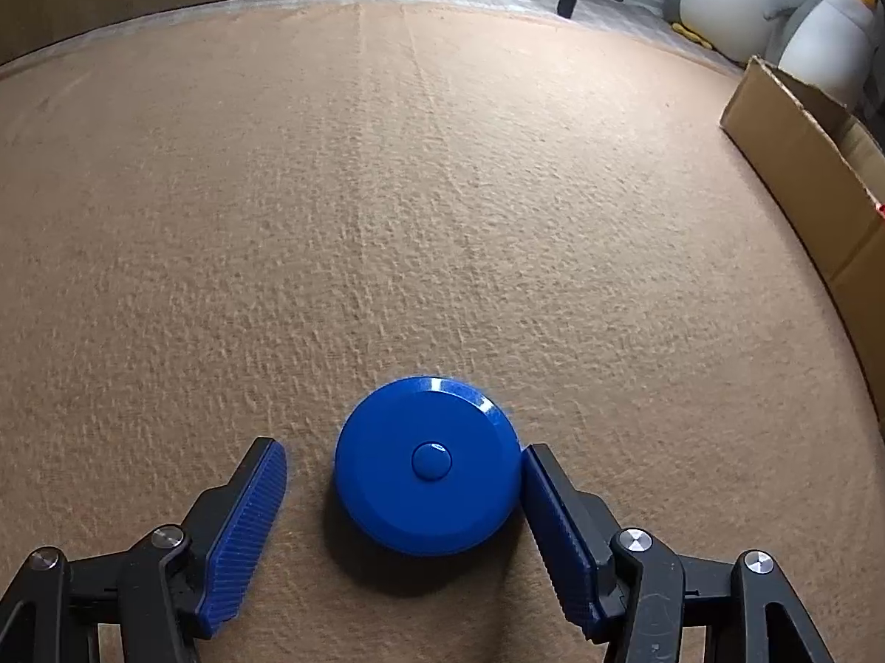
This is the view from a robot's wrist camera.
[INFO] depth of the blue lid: 0.11 m
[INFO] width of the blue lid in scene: 0.05 m
